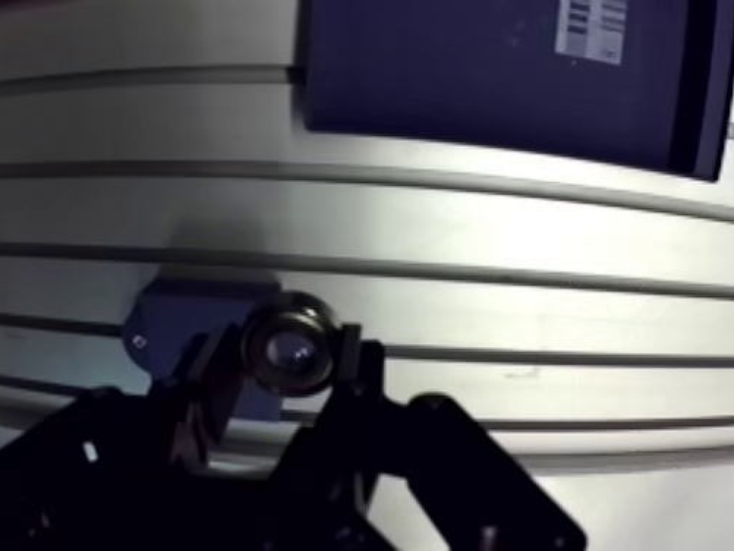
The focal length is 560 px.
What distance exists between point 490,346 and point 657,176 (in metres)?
0.136

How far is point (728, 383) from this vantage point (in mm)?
323

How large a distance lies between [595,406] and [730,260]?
12.7 cm

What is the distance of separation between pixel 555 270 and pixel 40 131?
0.302 meters

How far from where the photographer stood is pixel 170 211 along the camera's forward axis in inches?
11.42

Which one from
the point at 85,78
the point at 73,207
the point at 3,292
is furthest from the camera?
the point at 3,292

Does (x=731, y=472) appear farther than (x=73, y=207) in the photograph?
Yes

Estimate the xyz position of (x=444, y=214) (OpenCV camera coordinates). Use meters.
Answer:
(0.040, -0.031, 0.288)

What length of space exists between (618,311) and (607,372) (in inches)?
1.65

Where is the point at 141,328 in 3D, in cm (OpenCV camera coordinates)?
(-13.1, 3.0, 30.5)

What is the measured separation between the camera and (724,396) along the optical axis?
0.327 metres

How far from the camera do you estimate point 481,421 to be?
1.117 feet

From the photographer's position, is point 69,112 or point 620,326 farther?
point 620,326

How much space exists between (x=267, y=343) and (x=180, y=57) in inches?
6.65

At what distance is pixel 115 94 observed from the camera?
0.267 meters

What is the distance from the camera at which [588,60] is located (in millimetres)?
250

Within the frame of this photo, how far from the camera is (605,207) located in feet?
0.931

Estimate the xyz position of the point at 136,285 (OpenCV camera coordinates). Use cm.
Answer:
(-13.3, 0.5, 30.7)

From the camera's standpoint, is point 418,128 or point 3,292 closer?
point 418,128

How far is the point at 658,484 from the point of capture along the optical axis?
1.124 feet

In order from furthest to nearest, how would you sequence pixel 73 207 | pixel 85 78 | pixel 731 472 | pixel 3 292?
pixel 731 472
pixel 3 292
pixel 73 207
pixel 85 78

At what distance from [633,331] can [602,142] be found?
0.390 ft

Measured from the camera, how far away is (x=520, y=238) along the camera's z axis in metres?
0.291
